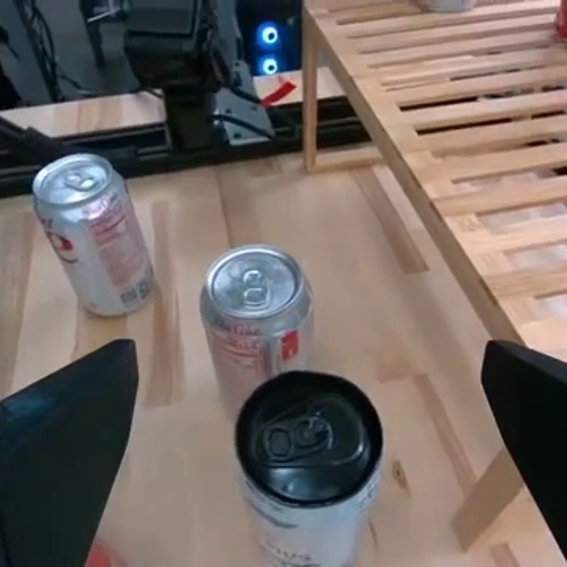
1. For a time-of-flight sensor at the lens, would the black-topped can at (306, 459) or the silver can at (255, 322) return its echo later? Answer the silver can at (255, 322) or the black-topped can at (306, 459).
the silver can
2. If the two objects were actually the same size, which would look smaller in the image, the silver can at (255, 322) or the black-topped can at (306, 459)?
the silver can
